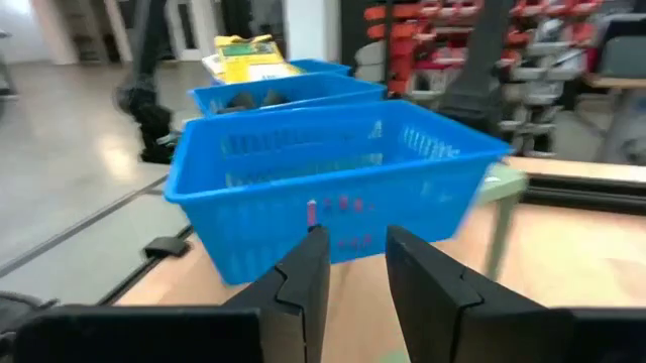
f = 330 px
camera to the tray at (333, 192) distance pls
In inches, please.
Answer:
5.5
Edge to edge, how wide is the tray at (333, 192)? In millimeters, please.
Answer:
144
